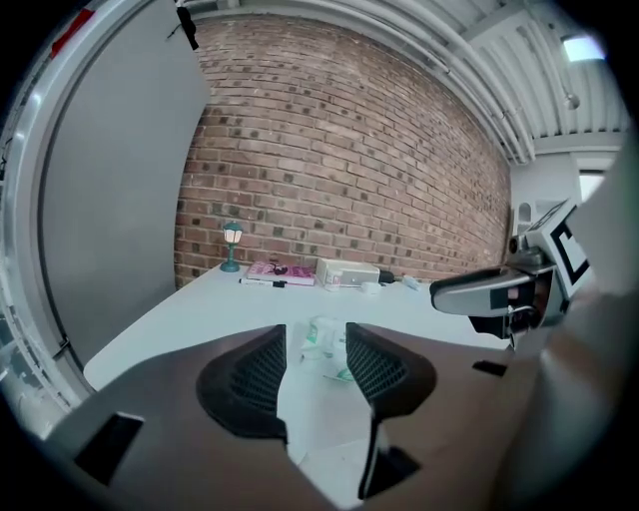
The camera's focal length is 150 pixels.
the pack at [324, 337] z distance from camera	0.223 metres
the spot at [415, 316] observed depth	0.395 metres
3D dist the pack at [324, 337] to the spot at [415, 316]	0.339 metres
the spot at [278, 225] to the spot at [311, 142] straight line	0.400 metres
the spot at [325, 311] camera depth	0.373 metres
the spot at [311, 142] z-depth	0.578 metres
real distance the spot at [264, 202] to the spot at [358, 142]	0.538 metres
